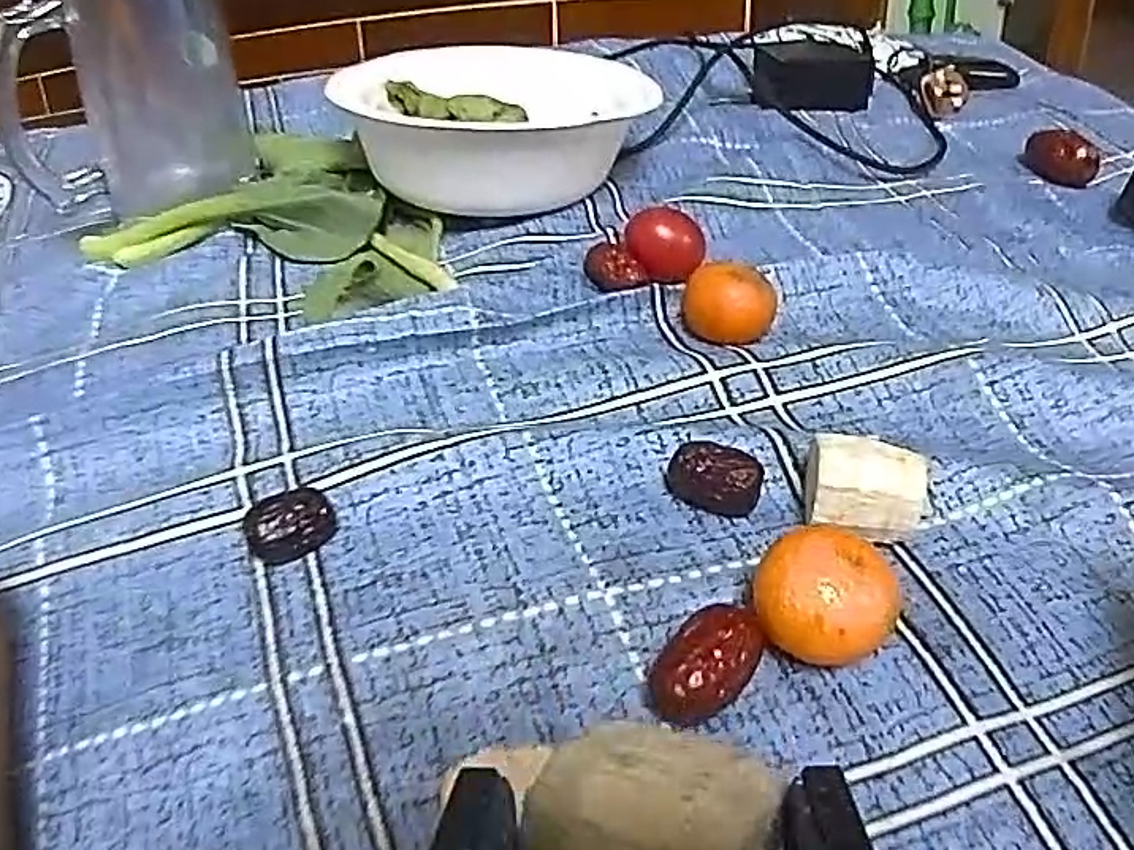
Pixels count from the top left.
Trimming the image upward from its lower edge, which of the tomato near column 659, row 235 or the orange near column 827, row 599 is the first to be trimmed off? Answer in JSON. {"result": "the orange"}
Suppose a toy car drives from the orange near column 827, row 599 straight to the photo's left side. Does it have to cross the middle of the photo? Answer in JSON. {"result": "yes"}
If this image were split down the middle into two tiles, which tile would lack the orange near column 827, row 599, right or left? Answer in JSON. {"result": "left"}
